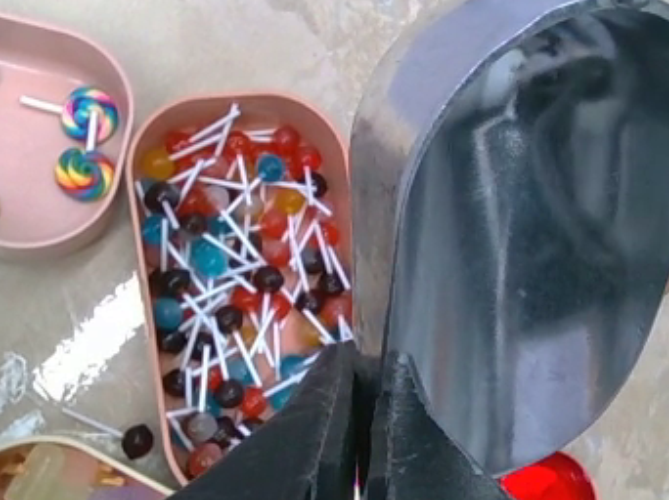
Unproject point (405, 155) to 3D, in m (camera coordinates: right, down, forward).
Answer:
(0.010, -0.013, 0.101)

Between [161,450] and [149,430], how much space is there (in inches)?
0.43

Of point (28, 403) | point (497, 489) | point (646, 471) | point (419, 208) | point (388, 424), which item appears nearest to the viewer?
point (497, 489)

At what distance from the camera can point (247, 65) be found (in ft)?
1.35

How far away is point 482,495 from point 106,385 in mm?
310

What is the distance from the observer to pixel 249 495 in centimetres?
8.0

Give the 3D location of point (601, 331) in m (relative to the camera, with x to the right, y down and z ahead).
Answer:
(0.054, 0.016, 0.150)

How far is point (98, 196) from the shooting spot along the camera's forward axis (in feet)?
1.21

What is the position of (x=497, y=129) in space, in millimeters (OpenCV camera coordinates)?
(27, -20, 122)

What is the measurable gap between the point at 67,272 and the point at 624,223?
0.29 meters

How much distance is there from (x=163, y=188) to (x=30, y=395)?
0.11 metres

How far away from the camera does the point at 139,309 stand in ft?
1.22

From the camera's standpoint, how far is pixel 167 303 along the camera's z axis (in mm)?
350

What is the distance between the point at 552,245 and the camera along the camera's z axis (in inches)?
5.49

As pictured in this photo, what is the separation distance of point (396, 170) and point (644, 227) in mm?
63

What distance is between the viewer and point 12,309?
1.181 feet

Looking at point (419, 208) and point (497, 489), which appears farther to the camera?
point (419, 208)

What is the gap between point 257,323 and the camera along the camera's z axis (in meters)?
0.36

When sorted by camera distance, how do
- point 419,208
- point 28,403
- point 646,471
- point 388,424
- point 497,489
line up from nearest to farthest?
point 497,489 < point 388,424 < point 419,208 < point 28,403 < point 646,471

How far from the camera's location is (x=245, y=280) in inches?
14.17

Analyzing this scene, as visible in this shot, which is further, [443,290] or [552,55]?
[443,290]

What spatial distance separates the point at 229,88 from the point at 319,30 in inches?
2.47

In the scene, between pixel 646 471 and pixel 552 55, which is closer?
pixel 552 55
